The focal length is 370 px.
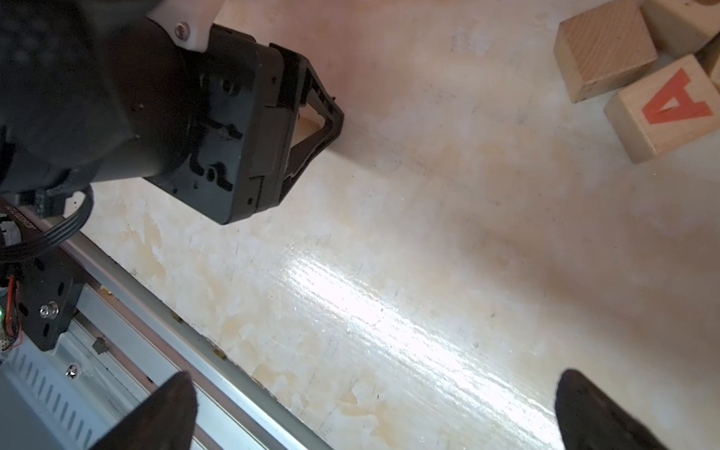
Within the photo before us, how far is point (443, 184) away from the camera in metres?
0.206

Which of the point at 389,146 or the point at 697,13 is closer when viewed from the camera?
the point at 697,13

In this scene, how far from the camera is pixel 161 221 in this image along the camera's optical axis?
0.286 metres

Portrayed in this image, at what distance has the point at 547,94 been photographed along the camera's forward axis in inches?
7.28

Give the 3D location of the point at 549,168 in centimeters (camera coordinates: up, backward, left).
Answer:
(2.7, -18.6, -9.7)

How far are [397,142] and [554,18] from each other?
10.3 cm

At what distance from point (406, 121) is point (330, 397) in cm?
15.9

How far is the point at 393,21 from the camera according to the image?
21.6 centimetres

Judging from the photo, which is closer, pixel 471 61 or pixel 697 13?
pixel 697 13

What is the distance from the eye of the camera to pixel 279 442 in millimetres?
248

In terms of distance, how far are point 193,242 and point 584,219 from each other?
0.248 metres

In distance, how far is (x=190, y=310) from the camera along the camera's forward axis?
0.274 metres

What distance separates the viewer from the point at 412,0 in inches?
8.33

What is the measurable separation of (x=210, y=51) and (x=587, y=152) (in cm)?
17.4

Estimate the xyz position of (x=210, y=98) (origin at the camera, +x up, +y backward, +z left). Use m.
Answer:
(0.043, -0.133, 0.054)

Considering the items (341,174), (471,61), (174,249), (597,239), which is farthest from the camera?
(174,249)

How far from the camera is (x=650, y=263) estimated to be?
17.0 centimetres

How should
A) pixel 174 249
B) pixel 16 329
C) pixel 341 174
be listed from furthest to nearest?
pixel 16 329 → pixel 174 249 → pixel 341 174

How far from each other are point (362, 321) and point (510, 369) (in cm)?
8.2

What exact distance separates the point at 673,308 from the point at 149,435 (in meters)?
0.203

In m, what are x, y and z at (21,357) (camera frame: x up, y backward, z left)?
(-0.105, -0.345, 0.292)

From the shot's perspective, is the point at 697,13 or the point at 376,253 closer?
the point at 697,13

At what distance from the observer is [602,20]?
150mm
